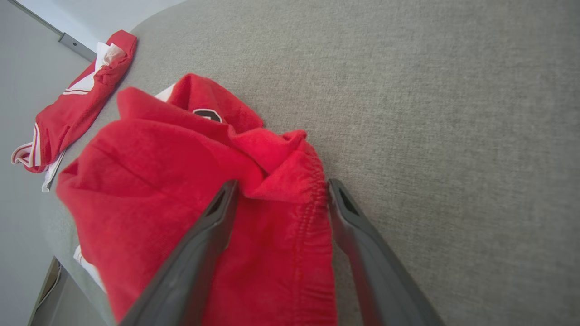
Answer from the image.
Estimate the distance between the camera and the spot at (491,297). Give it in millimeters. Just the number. 81
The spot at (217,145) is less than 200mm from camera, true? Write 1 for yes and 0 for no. 1
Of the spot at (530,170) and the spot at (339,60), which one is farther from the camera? spot at (339,60)
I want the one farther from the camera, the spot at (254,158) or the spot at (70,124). spot at (70,124)
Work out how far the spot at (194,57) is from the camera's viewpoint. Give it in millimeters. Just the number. 229
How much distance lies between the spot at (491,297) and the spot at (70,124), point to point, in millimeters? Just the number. 491
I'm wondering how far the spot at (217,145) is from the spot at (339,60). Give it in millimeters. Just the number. 95
